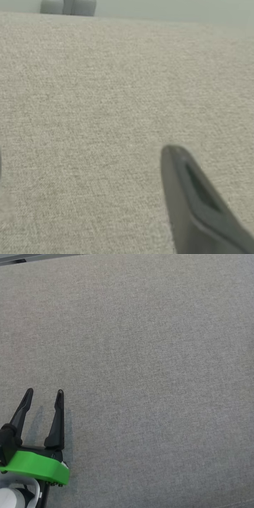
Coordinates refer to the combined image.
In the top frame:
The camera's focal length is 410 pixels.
1. Need depth of the spot at pixel (52,221) from the camera.
about 7.2 inches
2. Estimate depth: the spot at pixel (4,16).
about 12.3 inches
3. checking depth order, the spot at pixel (171,117) or the spot at pixel (74,207) nearer the camera?
the spot at pixel (74,207)
4. In this picture, how far from the camera is the spot at pixel (90,157)?
about 8.7 inches
5. what's the real distance the spot at pixel (171,117) to the spot at pixel (37,145)
about 3.7 inches
6. So is the spot at pixel (217,35) further from the camera than 24 inches, would you say? Write 1 for yes and 0 for no.
0
7. Range to the spot at pixel (37,145)?
about 8.4 inches
